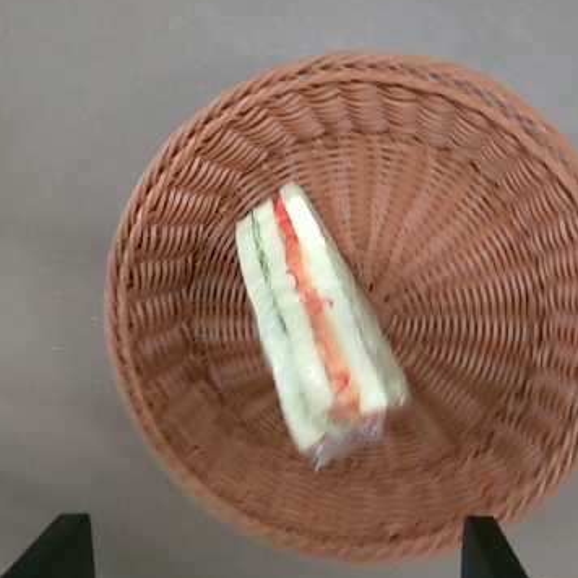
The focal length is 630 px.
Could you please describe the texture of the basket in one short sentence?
The basket has a woven, wicker-like texture with strands radiating from its center.
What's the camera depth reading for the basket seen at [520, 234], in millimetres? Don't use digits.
Three hundred seventy-three millimetres
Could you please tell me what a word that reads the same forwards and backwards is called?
Such a word is called a palindrome.
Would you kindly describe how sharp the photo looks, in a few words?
Slightly soft and blurry
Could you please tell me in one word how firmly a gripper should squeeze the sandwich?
Gently
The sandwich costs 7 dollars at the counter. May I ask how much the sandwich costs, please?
The sandwich costs 7 dollars.
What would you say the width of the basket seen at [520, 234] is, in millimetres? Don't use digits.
Two hundred eighty-six millimetres
